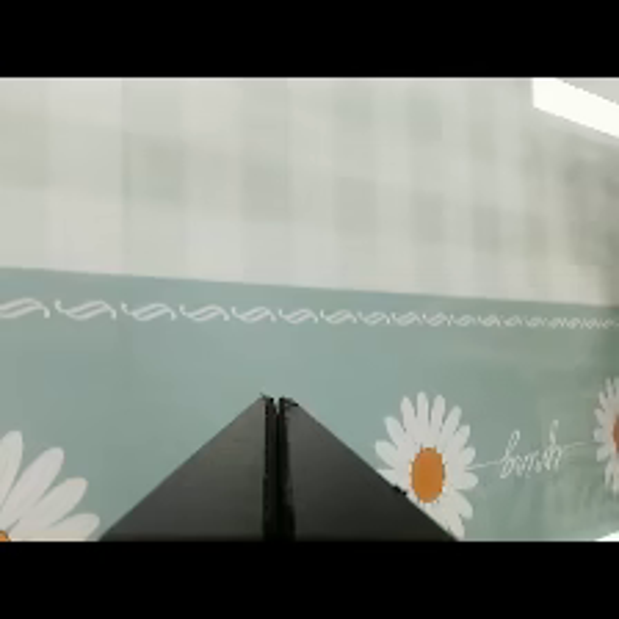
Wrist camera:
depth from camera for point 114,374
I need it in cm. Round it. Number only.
34
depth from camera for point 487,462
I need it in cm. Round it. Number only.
53
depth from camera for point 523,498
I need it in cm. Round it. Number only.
55
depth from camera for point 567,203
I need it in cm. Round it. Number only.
63
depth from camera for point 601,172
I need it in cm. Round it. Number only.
68
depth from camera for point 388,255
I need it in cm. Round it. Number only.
47
